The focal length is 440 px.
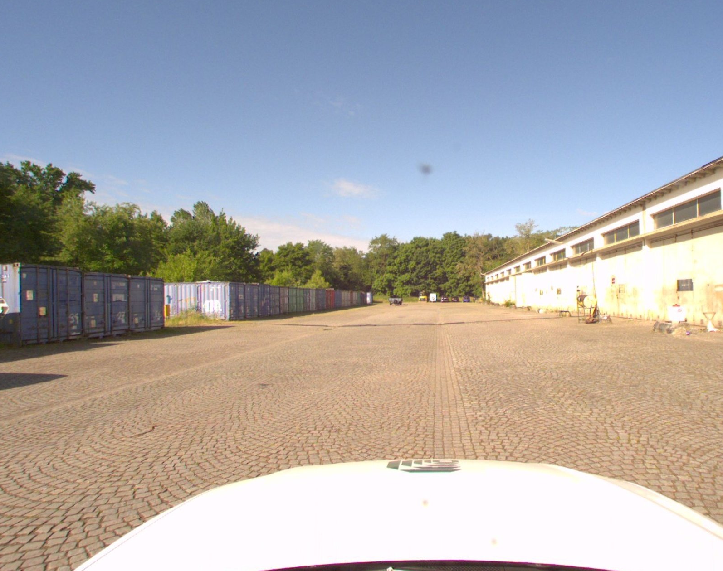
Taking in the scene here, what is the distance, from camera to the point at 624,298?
2155 cm

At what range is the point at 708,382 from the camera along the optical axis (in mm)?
6204

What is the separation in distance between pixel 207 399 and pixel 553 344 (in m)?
9.52

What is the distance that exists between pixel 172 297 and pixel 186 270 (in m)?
9.20

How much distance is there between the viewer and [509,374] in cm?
822

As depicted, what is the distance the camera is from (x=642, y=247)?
63.9ft

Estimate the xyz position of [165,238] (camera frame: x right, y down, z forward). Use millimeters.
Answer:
(-25898, -6205, 63684)

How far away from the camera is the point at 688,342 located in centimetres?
1097

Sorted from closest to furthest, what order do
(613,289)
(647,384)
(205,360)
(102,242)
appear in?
(647,384) → (205,360) → (613,289) → (102,242)

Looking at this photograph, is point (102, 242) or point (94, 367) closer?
point (94, 367)

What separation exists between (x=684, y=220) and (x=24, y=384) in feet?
68.2

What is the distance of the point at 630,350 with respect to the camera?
33.2 feet

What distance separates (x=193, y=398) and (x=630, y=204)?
2054 centimetres

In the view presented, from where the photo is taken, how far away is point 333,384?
780 centimetres

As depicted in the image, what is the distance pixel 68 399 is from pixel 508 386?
7.23 m

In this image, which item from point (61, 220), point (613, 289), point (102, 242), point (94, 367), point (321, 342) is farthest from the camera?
point (102, 242)

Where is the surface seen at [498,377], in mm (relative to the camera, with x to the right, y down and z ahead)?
(2583, 1699, 7902)

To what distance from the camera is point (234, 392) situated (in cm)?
757

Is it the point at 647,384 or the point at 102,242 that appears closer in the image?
the point at 647,384

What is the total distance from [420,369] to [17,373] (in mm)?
8960

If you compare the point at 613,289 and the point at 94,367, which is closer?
the point at 94,367

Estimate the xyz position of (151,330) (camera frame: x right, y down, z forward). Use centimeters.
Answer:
(-961, 212, 2208)

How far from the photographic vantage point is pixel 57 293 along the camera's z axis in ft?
55.8
